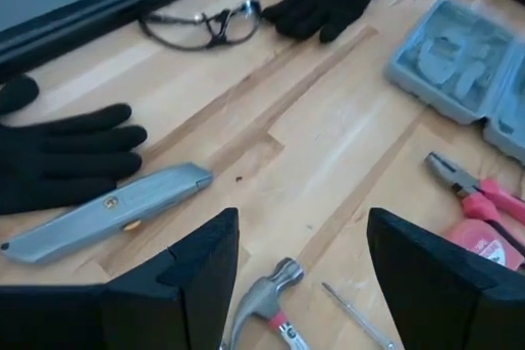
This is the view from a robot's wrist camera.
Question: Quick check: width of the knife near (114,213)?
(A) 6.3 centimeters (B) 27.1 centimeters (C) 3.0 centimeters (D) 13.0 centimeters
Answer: (C)

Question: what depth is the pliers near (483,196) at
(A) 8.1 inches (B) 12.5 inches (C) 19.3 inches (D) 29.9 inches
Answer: (B)

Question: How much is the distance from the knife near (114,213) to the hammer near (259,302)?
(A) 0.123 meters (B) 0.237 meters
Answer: (A)

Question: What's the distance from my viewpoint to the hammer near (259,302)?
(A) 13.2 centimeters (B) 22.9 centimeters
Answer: (B)

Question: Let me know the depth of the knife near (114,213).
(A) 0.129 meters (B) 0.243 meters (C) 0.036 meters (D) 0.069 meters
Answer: (B)

